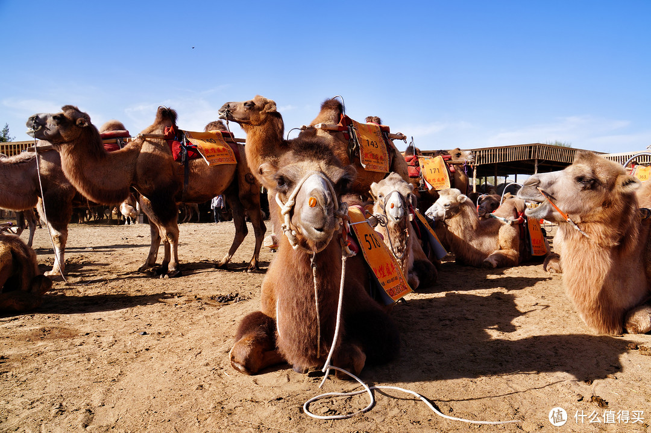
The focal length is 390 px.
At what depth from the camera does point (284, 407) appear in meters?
2.38

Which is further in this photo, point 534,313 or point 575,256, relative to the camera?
point 534,313

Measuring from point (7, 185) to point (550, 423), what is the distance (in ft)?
27.9

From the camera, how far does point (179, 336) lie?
389 centimetres

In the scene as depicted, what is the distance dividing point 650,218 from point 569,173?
1.04 metres

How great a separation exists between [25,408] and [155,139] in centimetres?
537

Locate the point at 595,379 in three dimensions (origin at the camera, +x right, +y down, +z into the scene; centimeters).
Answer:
(188, 113, 273)

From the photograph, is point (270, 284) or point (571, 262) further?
point (571, 262)

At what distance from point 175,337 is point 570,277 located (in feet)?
12.4

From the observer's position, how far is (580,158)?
11.9 feet

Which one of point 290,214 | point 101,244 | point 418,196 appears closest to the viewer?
point 290,214

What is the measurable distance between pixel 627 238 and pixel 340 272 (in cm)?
271

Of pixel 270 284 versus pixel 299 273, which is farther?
pixel 270 284

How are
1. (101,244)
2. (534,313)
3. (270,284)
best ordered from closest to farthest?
(270,284), (534,313), (101,244)

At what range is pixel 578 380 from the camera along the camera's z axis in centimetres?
271

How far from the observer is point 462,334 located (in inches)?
147

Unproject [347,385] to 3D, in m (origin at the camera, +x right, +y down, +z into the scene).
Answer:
(0.15, 1.13, 2.63)

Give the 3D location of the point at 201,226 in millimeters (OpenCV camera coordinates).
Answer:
(-6038, 485, 19094)

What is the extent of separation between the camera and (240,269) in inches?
294

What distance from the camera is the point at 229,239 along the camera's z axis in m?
13.0

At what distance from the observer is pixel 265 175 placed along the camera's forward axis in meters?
2.58

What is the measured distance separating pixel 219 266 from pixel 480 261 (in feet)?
16.5

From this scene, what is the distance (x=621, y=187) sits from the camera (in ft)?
11.0
